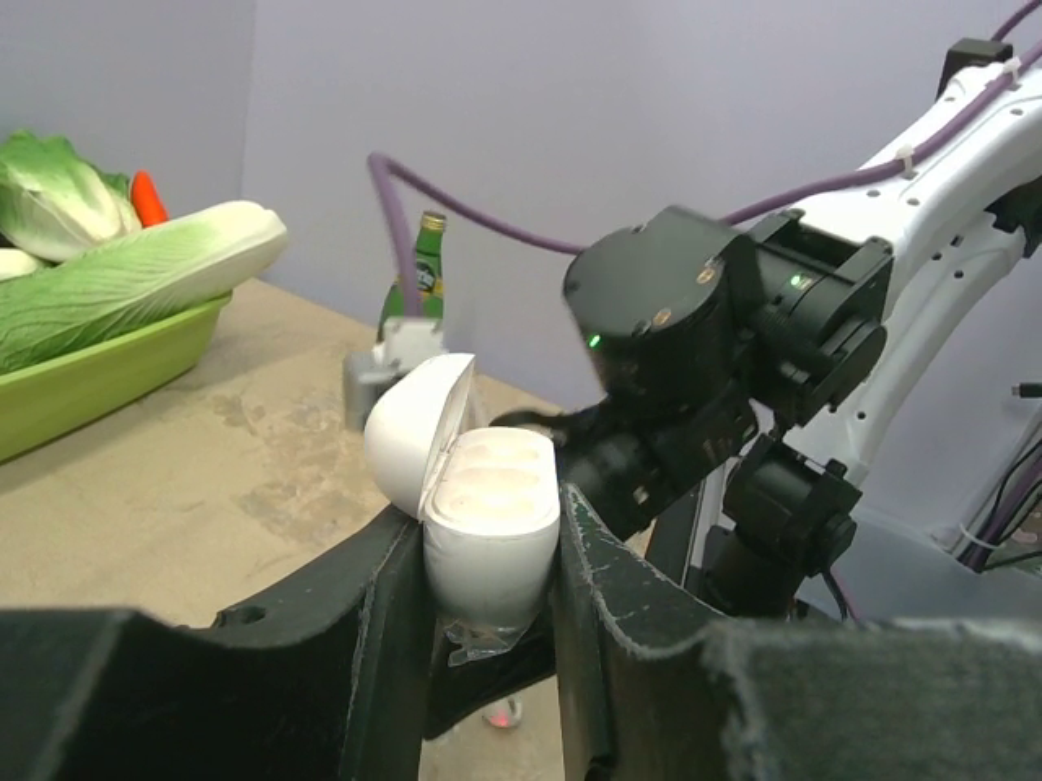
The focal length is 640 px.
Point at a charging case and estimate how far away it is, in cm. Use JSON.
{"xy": [479, 487], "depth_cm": 11.5}
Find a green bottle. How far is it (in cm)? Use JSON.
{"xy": [432, 223], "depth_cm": 66.3}
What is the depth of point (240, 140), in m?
0.864
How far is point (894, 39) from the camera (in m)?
0.598
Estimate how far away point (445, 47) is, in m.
0.744
